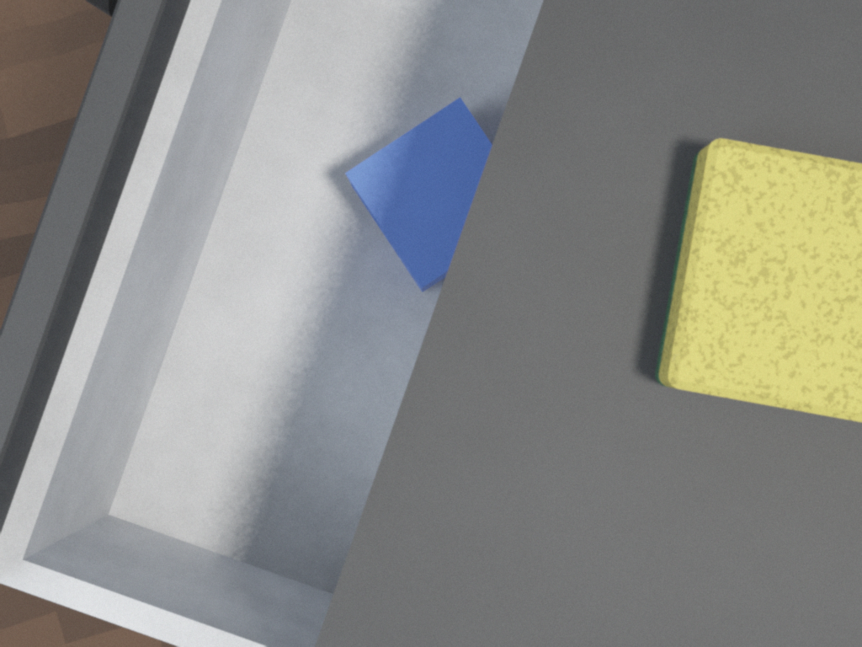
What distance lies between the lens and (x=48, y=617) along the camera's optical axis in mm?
1510

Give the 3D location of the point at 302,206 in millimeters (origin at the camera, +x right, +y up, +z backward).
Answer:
(-45, 41, -573)

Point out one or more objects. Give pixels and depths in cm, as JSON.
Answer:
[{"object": "block", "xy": [425, 189], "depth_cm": 52.9}]

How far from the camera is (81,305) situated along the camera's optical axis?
1.478 ft

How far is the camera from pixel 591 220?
40.9 centimetres

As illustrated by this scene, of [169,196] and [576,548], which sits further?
[169,196]

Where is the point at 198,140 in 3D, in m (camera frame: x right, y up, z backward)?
(-0.070, 0.055, -0.492)

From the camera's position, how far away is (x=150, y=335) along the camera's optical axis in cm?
52.8

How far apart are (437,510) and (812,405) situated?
0.312ft

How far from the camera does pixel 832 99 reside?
1.342ft

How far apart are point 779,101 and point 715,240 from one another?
49mm

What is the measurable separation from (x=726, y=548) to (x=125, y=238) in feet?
0.598

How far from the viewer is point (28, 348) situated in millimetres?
423

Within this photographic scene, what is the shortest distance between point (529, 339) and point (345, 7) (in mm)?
209

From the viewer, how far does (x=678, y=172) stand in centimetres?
40.9

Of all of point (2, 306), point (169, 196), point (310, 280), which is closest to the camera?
point (169, 196)

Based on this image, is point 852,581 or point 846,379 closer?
point 846,379

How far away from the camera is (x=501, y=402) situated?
40.8 centimetres
